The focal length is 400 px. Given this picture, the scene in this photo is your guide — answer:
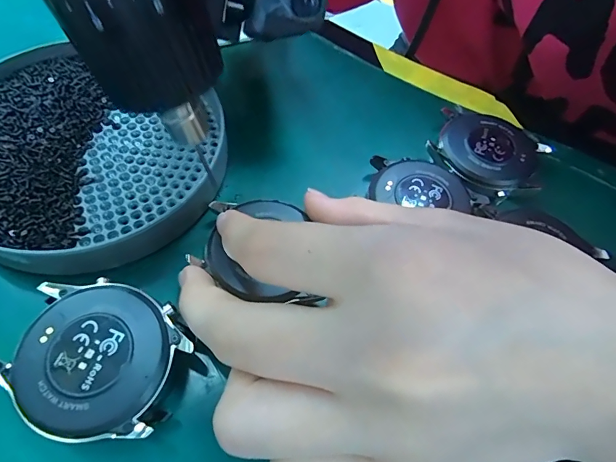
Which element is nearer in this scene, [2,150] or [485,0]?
[2,150]

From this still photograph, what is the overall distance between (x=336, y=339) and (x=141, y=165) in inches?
4.78

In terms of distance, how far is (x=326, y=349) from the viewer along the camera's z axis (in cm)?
9.5

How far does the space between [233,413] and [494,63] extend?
311 mm

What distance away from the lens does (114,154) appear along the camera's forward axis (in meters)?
0.171

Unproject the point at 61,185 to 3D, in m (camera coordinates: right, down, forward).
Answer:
(-0.098, -0.018, 0.158)

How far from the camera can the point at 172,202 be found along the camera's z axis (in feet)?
0.533

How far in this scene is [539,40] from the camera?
0.228 m

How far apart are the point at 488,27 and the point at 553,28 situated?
0.071 meters

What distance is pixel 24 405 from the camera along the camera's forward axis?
4.41 inches

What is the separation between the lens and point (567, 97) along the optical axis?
9.88 inches

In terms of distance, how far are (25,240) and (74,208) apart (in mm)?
21

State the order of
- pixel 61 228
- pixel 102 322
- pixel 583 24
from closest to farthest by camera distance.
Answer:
pixel 102 322, pixel 61 228, pixel 583 24

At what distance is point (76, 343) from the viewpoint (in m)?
0.119

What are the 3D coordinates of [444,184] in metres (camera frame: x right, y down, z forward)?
(0.059, -0.020, 0.174)

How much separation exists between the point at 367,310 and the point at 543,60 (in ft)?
0.738

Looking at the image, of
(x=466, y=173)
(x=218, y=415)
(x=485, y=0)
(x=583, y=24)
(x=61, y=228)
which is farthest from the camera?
(x=485, y=0)

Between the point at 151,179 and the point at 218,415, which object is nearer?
the point at 218,415

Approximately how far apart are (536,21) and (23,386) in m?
0.284

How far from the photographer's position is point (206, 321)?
0.111 metres

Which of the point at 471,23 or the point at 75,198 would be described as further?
the point at 471,23

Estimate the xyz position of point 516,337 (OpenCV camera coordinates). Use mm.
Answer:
(47, 24, 91)

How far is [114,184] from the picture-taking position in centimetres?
16.4
